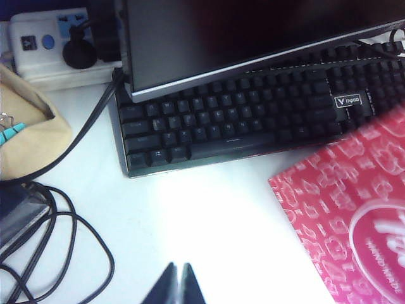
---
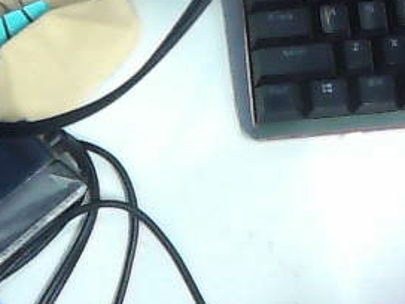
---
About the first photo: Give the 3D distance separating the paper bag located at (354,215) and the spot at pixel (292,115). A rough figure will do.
15 centimetres
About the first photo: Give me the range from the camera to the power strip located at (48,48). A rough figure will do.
34 centimetres
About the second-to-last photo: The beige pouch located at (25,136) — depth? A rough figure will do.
31 centimetres
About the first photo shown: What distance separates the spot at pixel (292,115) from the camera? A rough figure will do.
38 centimetres
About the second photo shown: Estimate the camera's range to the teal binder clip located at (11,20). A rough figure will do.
35 centimetres
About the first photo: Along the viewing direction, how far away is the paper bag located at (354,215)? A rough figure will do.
29 centimetres
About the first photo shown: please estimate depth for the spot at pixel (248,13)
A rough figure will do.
20 centimetres
